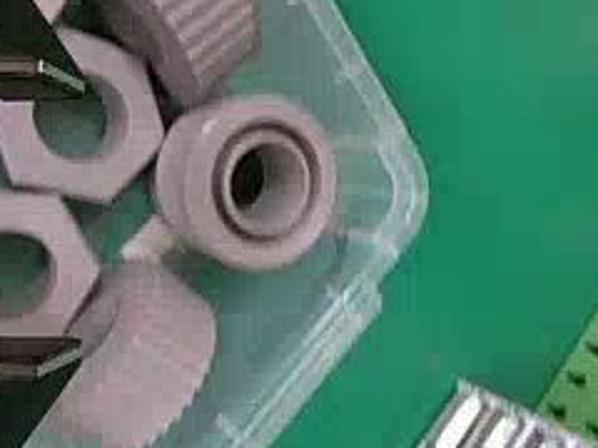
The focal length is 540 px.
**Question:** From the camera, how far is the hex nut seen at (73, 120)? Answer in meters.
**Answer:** The hex nut seen at (73, 120) sits 0.343 meters from the camera.

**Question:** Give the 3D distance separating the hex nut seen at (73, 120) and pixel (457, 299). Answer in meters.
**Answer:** Straight-line distance, the hex nut seen at (73, 120) to pixel (457, 299): 0.413 meters.

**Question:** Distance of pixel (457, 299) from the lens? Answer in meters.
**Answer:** From the lens, pixel (457, 299) is about 0.572 meters away.

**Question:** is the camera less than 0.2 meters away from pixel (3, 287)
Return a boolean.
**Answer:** false

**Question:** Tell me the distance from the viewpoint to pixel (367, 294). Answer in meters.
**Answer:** Seen from the camera, pixel (367, 294) lies at a depth of 0.316 meters.

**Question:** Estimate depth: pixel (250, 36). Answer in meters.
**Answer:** The distance between the camera and pixel (250, 36) comes out to 0.290 meters.

